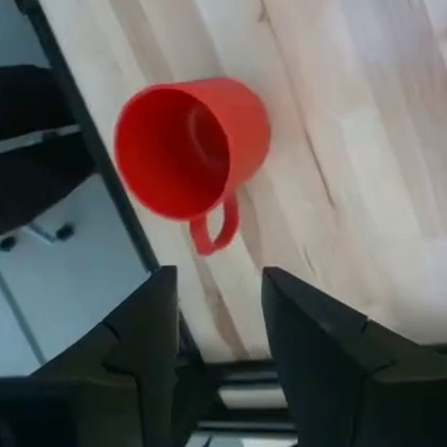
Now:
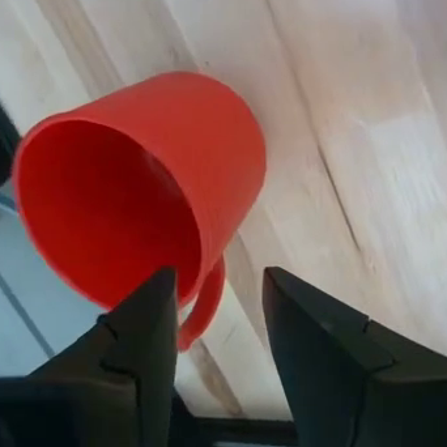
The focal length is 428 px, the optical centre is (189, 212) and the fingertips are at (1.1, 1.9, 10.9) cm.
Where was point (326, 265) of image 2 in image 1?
[310, 219]
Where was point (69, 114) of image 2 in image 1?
[160, 85]
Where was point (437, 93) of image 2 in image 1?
[377, 94]
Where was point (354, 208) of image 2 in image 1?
[329, 174]
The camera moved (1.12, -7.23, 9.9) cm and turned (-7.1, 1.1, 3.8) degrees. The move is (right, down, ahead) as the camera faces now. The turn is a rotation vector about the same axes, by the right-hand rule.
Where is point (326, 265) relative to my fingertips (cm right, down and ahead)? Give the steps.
Match in image 1: (310, 219)
Lens distortion: small
Corrected for the turn = (310, 219) rotated by (7.1, -1.1, -3.8) degrees = (300, 158)
Parallax in y = 158 - 265 = -107 px
Pixels from centre = 158 - 212 = -54 px
Depth = (focal length × move down - pixels from centre × move ahead) / parallax = (428 × (-7.23) - (-54) × 9.9) / (-107) = (-3094.44 - (-534.6)) / (-107) = -2559.84 / (-107) = 23.9 cm
Right of the camera = (x - centre x) × depth / focal length = (326 - 189) × 23.9 / 428 = 7.7 cm
Down from the camera = (y - centre y) × depth / focal length = (265 - 212) × 23.9 / 428 = 3.0 cm
Offset = (right, down, depth) - fingertips = (7.7, 3.0, 23.9) - (1.1, 1.9, 10.9) = (6.6, 1.1, 13.0) cm
Between the fingers? no
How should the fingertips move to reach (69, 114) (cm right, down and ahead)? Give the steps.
Match in image 1: (160, 85)
Lens distortion: small
Corrected for the turn = (160, 85) rotated by (7.1, -1.1, -3.8) degrees = (140, 27)
Parallax in y = 27 - 114 = -87 px
Pixels from centre = 27 - 212 = -185 px
Depth = (focal length × move down - pixels from centre × move ahead) / parallax = (428 × (-7.23) - (-185) × 9.9) / (-87) = (-3094.44 - (-1831.5)) / (-87) = -1262.94 / (-87) = 14.5 cm
Right of the camera = (x - centre x) × depth / focal length = (69 - 189) × 14.5 / 428 = -4.1 cm
Down from the camera = (y - centre y) × depth / focal length = (114 - 212) × 14.5 / 428 = -3.3 cm
Offset = (right, down, depth) - fingertips = (-4.1, -3.3, 14.5) - (1.1, 1.9, 10.9) = (-5.2, -5.2, 3.6) cm
Between the fingers? no
